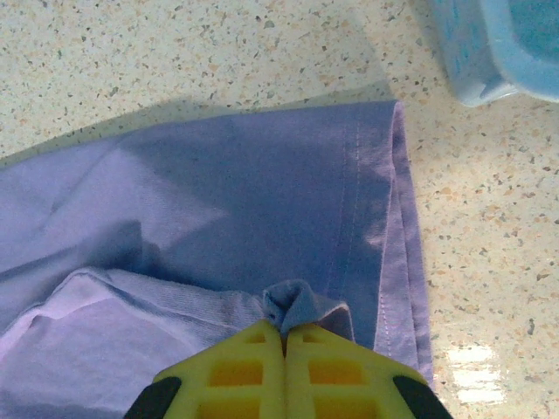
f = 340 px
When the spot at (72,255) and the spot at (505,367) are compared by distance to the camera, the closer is the spot at (505,367).
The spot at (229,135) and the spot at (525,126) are 0.137 metres apart.
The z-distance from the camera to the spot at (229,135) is 0.176 metres.
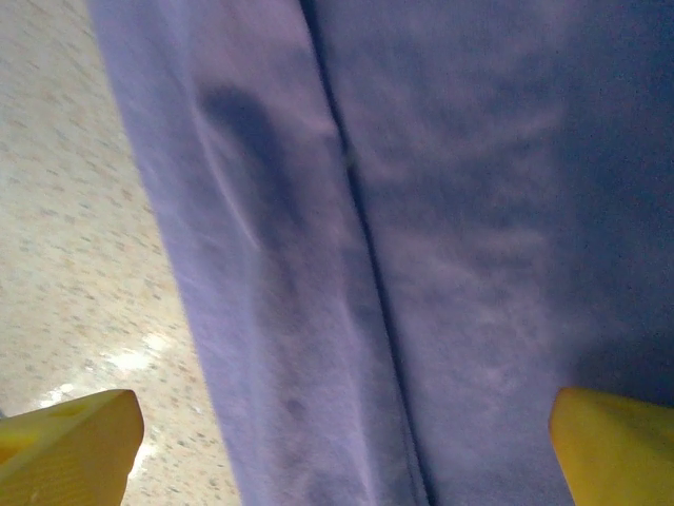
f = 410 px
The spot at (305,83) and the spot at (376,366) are 0.082 metres apart.
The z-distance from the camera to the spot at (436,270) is 0.108 metres.
